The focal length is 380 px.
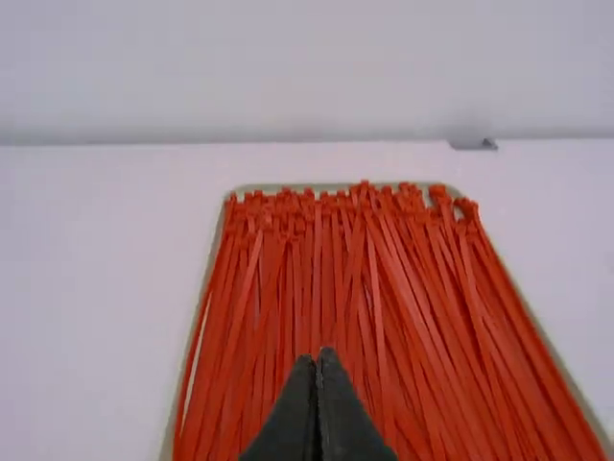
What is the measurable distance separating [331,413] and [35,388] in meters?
0.274

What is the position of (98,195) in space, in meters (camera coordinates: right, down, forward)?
(-0.246, -0.044, 0.422)

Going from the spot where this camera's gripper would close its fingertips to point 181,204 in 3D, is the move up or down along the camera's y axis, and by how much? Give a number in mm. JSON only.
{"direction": "up", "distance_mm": 67}

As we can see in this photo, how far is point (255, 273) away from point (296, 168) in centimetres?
19.8

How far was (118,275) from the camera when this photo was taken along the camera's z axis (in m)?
0.326

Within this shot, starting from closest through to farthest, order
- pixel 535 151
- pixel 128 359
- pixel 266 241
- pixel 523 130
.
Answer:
pixel 128 359 < pixel 266 241 < pixel 535 151 < pixel 523 130

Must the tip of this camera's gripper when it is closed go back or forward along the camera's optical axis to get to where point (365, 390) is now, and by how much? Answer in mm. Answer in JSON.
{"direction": "forward", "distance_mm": 145}

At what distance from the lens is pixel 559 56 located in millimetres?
500

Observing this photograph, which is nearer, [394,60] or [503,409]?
[503,409]

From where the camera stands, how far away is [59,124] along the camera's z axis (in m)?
0.526

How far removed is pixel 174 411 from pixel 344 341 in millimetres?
119

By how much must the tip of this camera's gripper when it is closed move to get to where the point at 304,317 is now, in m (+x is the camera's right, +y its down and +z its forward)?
(-0.008, 0.028, 0.186)

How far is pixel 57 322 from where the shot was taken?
28.8 cm

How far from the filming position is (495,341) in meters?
0.268

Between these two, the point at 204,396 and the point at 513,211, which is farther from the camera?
the point at 513,211

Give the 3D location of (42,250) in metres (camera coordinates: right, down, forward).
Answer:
(-0.257, 0.015, 0.350)

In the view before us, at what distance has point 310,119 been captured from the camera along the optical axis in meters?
0.541

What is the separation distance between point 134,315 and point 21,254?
0.484ft

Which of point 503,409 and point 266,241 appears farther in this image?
point 266,241

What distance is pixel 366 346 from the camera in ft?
0.858

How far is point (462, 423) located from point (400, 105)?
1.415 ft

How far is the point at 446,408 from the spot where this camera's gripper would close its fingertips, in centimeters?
17.5

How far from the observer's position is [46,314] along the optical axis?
0.294 metres

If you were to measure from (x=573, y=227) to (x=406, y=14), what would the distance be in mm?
317

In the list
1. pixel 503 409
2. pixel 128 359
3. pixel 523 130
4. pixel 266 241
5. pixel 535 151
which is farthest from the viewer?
pixel 523 130

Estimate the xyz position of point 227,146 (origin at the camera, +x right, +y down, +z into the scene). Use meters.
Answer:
(-0.121, -0.122, 0.519)

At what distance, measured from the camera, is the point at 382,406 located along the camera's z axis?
23.1cm
